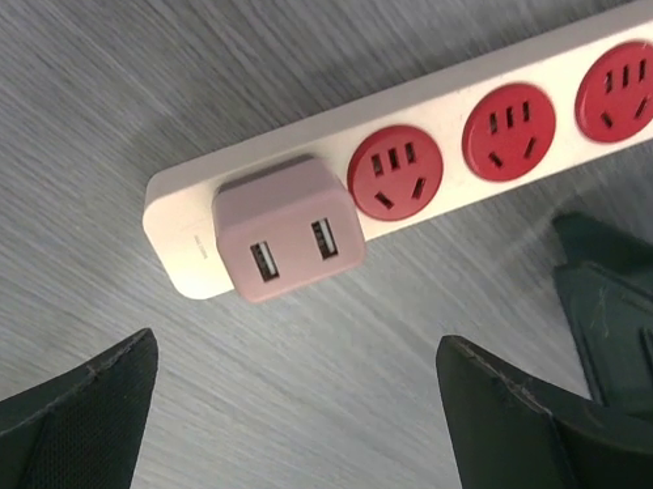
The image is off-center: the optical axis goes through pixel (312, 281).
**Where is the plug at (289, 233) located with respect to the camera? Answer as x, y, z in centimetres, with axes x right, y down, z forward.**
(-0.6, -1.4, 14.6)

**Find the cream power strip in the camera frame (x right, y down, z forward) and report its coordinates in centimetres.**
(11.1, -7.4, 18.5)

